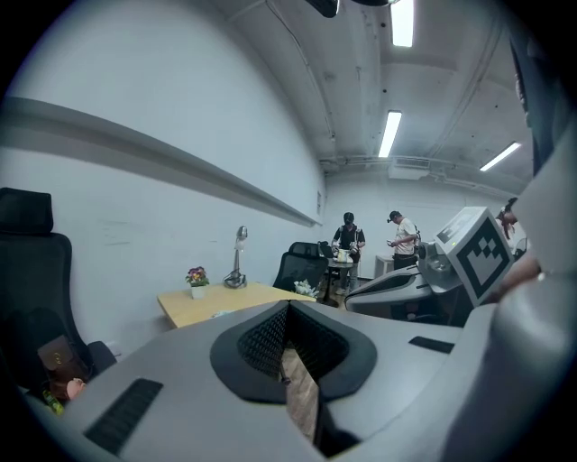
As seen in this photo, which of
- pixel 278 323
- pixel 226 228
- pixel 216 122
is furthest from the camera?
pixel 226 228

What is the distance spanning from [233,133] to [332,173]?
3742 mm

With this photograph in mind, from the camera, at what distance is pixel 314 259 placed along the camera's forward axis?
4.475 ft

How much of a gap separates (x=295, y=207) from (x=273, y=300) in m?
1.545

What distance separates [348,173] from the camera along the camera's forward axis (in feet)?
12.393

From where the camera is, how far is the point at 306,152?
7.816 ft

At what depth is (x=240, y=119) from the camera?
0.906m

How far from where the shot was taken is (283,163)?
1.631 m

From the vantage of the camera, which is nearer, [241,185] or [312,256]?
[241,185]

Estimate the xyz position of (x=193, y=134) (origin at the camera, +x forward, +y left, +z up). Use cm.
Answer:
(60.4, 55.9, 57.5)

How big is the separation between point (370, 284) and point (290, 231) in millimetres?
2096

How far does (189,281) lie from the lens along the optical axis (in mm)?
545

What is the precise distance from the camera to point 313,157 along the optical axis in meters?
2.844

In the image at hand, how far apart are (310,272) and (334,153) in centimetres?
296.5

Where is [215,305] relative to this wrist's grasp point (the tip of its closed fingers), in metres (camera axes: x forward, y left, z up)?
(0.431, 0.346, -0.286)

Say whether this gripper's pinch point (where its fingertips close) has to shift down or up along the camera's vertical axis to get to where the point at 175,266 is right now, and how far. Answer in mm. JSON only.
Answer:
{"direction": "down", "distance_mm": 167}

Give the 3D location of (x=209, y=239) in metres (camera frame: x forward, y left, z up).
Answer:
(0.951, 0.597, -0.056)

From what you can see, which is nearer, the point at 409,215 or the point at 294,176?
the point at 294,176

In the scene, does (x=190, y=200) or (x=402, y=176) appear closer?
(x=190, y=200)

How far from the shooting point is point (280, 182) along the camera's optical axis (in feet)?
5.218

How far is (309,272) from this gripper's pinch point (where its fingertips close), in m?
1.267

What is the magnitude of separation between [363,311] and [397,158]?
3895 millimetres

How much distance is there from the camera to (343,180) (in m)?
3.834

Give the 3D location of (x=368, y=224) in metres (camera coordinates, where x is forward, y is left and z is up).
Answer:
(3.514, -2.262, 0.225)

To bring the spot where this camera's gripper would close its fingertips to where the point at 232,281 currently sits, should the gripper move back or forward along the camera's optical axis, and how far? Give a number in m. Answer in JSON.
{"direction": "forward", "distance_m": 0.700}

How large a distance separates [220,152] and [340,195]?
3.704m

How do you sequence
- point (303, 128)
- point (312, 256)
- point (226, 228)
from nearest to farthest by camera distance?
point (226, 228) < point (312, 256) < point (303, 128)
